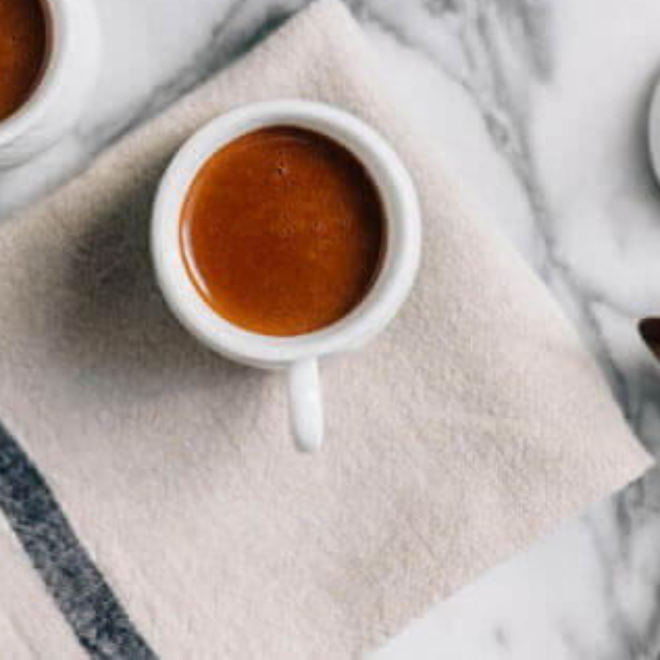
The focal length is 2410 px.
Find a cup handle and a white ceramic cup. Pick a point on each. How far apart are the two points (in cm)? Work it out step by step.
Cup handle: at (307, 404), depth ≈ 59.9 cm
White ceramic cup: at (346, 325), depth ≈ 60.2 cm
Difference across the image ≈ 2.2 cm
Depth difference = 60.2 − 59.9 = 0.3 cm
Distance = √(difference across the image² + depth difference²) = √(2.2² + 0.3²) = 2.2 cm
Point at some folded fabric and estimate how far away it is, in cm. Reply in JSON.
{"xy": [153, 434], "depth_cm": 64.9}
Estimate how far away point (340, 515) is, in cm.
65.0
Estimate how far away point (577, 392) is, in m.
0.647
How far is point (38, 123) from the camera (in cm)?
61.8
